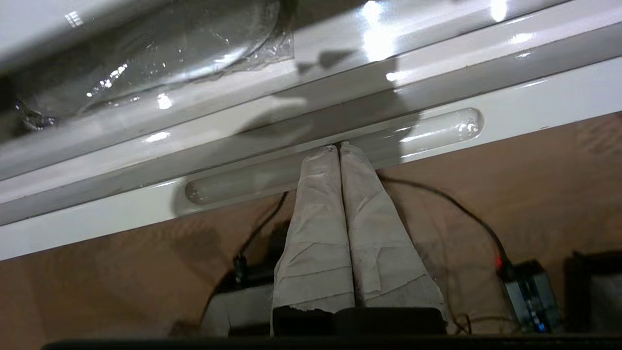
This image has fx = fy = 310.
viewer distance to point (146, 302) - 1008 mm.
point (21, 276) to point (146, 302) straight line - 425 mm.
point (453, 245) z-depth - 794 mm.
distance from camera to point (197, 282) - 945 mm.
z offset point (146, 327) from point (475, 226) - 287 mm.
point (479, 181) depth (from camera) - 717 mm.
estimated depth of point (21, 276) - 1026 mm.
